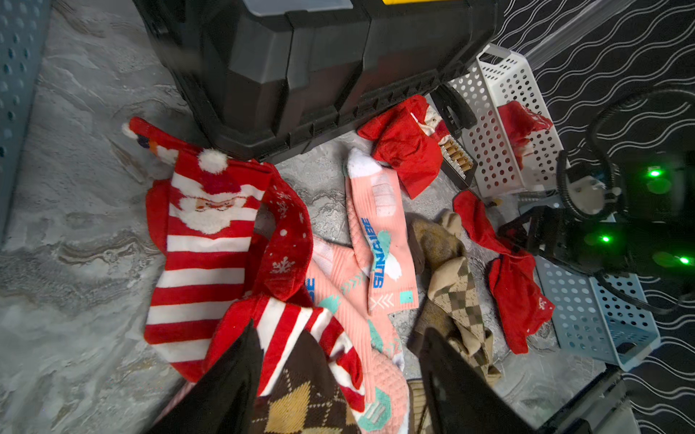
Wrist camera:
Tallying items from right to left across the image, does the bunched tan argyle sock at pixel (455, 293) get tallied before the Santa sock at pixel (211, 233)?
[1] no
[2] yes
2
A pointer held at the bunched tan argyle sock at pixel (455, 293) should indicate the Santa sock at pixel (211, 233). Which way in the image does it aim horizontally, right or left?
[1] left
[2] right
1
If paint floods the photo upward from the bottom, does the salmon-pink lettered sock at pixel (379, 240) stay clear of it longer than the dark brown argyle sock at pixel (304, 376)?
[1] no
[2] yes
2
